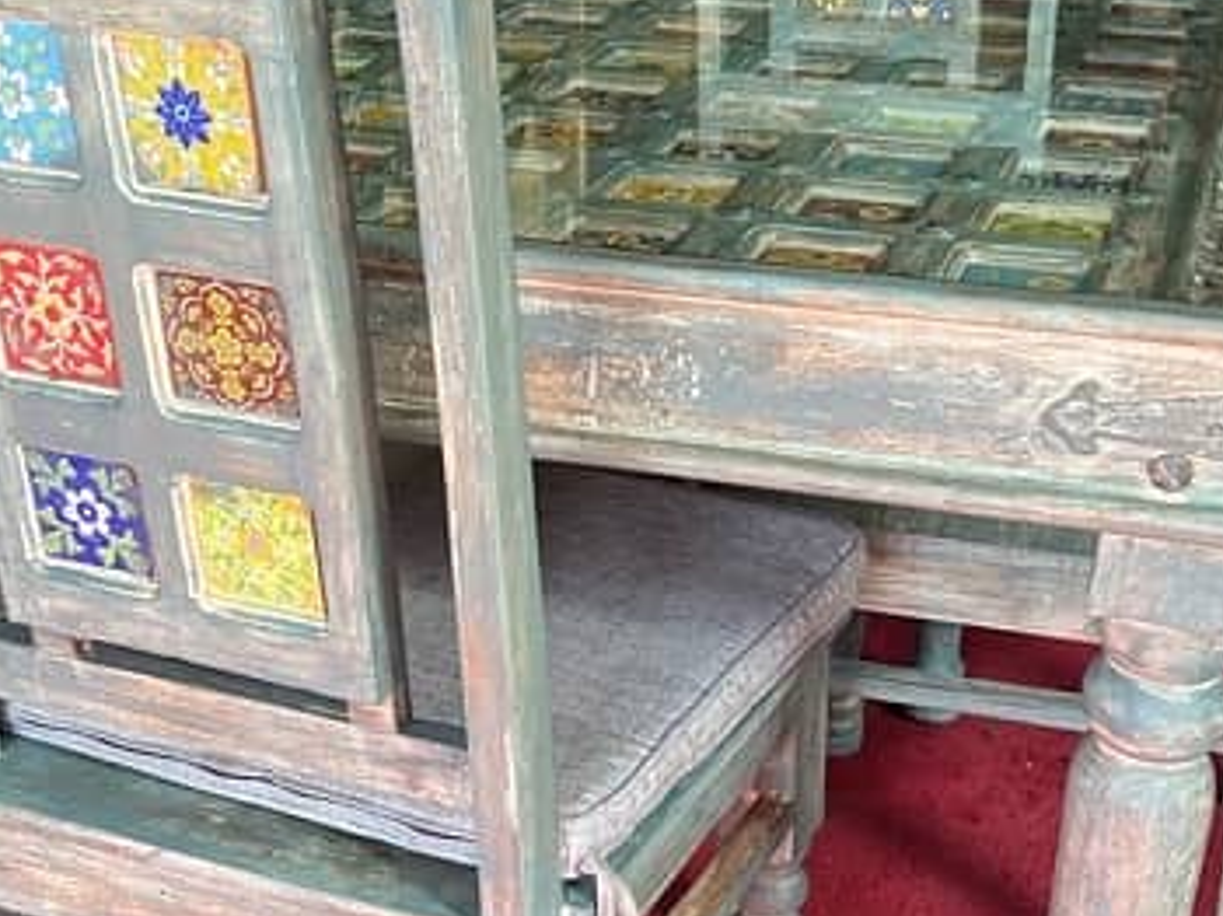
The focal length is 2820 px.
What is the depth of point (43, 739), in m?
1.656
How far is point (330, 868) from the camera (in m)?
1.581
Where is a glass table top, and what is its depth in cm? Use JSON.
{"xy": [882, 89], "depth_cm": 194.4}
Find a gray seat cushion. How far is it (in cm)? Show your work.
Pixel: (613, 648)
Edges: (19, 732), (857, 557)
Size in the image = sqrt((857 - 19)^2 + (732 - 557)^2) = 856 px
Actual size: about 51.8 cm
Depth = focal length * actual size / size in the image = 2820 * 51.8 / 856 = 170.6 cm
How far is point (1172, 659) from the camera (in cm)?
156.2
